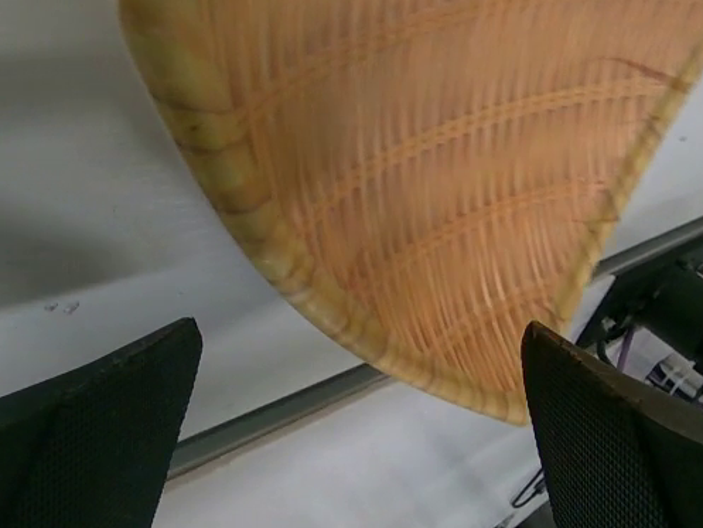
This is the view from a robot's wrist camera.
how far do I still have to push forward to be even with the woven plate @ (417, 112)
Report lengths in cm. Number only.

6.1

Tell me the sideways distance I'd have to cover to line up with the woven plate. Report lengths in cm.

right 1.7

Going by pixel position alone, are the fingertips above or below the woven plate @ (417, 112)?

below

